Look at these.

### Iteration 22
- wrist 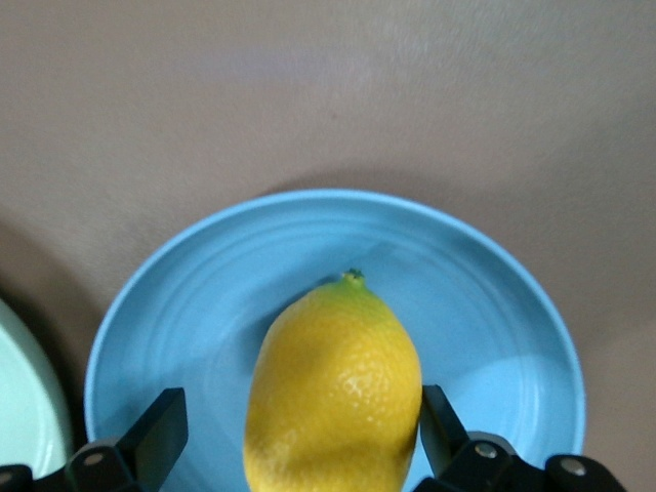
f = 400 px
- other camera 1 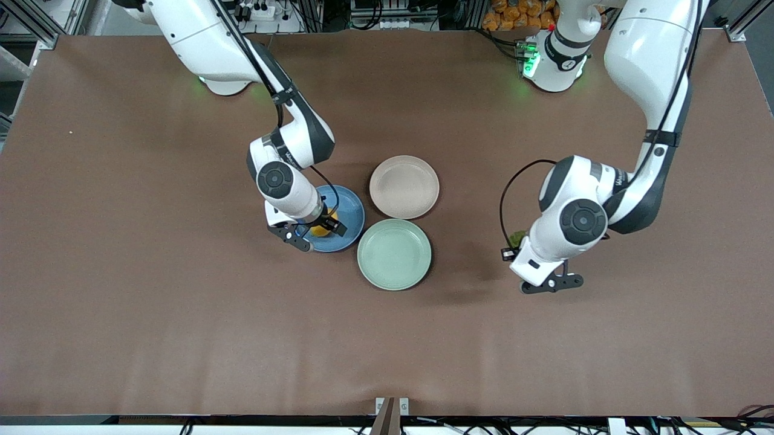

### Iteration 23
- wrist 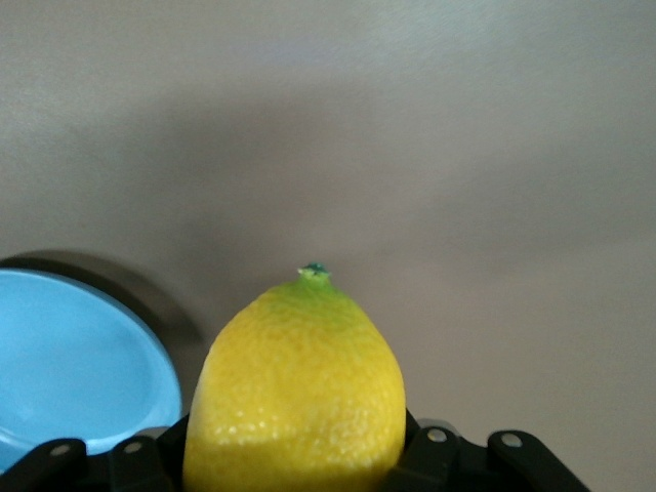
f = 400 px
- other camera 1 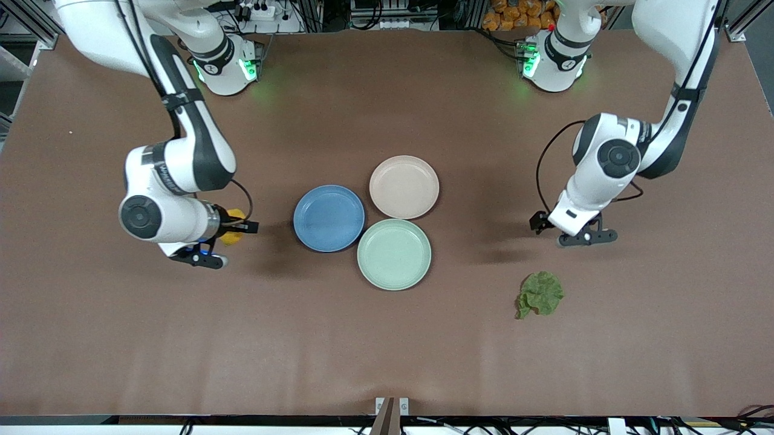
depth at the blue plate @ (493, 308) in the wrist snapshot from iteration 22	15.7 cm
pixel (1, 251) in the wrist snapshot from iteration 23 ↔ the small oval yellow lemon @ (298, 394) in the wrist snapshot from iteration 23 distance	28.3 cm
